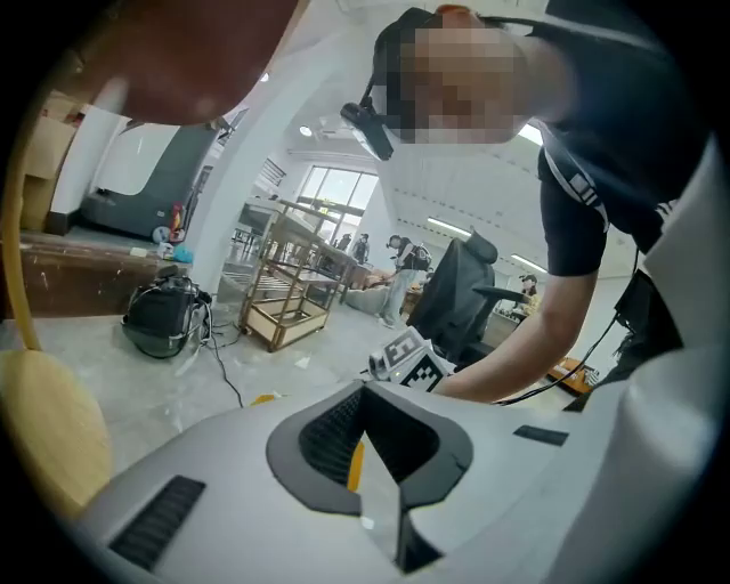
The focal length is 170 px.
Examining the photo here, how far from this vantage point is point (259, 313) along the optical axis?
0.874m

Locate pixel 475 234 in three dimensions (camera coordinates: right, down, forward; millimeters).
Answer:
(754, -389, 1006)

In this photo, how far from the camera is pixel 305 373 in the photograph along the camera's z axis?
816mm

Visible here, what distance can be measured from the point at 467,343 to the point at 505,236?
4.455 meters

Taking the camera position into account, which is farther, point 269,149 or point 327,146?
point 327,146

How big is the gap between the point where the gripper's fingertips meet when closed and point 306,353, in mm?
1017

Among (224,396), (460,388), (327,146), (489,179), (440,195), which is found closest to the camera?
(460,388)

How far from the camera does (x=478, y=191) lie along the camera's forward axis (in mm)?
2558

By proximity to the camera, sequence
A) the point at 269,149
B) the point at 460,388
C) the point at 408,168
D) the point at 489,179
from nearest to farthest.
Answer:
1. the point at 460,388
2. the point at 269,149
3. the point at 489,179
4. the point at 408,168

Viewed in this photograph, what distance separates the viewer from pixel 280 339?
869 millimetres

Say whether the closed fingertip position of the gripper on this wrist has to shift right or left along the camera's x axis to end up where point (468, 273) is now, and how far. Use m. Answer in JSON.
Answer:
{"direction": "right", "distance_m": 0.618}

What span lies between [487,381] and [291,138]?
885.5cm

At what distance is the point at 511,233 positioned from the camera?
125.48 inches

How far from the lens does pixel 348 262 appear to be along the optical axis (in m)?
2.424

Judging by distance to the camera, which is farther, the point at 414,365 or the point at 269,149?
the point at 269,149

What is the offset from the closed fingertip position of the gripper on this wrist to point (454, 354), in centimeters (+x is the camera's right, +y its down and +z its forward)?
(40.1, 22.2, 58.2)

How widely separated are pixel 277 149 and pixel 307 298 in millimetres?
7414

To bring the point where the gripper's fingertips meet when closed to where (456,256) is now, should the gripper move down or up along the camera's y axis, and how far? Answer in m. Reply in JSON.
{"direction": "up", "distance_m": 0.260}

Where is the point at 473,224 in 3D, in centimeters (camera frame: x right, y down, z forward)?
(276.4, -169.7, 369.0)

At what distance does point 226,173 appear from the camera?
27.14 inches

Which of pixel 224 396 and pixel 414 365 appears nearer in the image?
pixel 414 365

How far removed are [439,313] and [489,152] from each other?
256.6 centimetres

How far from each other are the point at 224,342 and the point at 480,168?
3.559m

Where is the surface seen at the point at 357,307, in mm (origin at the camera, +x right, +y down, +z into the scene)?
(-82, 250, 2836)

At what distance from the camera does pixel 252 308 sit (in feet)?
2.901

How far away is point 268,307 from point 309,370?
50.4 centimetres

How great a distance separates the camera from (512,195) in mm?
2164
